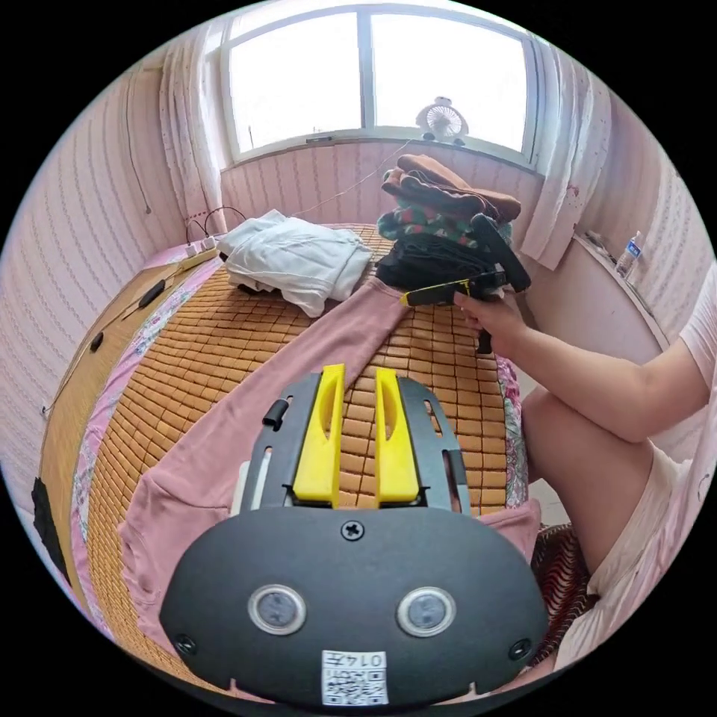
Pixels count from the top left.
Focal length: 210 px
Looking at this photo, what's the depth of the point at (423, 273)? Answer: It's 46.7 centimeters away.
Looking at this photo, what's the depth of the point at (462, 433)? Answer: It's 29.5 centimeters away.
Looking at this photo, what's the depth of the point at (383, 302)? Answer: It's 46.7 centimeters away.
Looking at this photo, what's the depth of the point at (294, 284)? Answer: It's 43.0 centimeters away.
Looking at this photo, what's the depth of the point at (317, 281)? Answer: It's 43.2 centimeters away.
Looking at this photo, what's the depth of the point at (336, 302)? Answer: It's 47.3 centimeters away.
